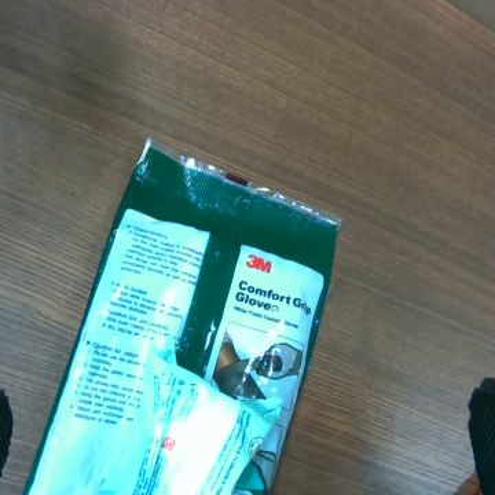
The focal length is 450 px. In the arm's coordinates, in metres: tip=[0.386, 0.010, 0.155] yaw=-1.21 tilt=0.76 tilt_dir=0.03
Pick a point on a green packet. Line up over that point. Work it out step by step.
Green packet: at (189, 365)
Going straight down, the gripper lands at: (160, 379)
Gap right in the image: about 0.015 m
Gap up in the image: about 0.008 m
Image right, in the arm's axes = (cos(yaw), sin(yaw)) = (cos(-1.21), sin(-1.21)) = (0.353, -0.936)
Image up, in the arm's axes = (-sin(yaw), cos(yaw)) = (0.936, 0.353)
Move = gap right * image right + gap up * image up = 0.015 * (0.353, -0.936) + 0.008 * (0.936, 0.353) = (0.013, -0.011) m
New position = tip + move = (0.386, 0.010) + (0.013, -0.011) = (0.399, -0.001) m
Distance to move = sqrt(0.013^2 + (-0.011)^2) = 0.017 m
Lined up before the move (within 0.02 m)? 0.017 < 0.02, so yes
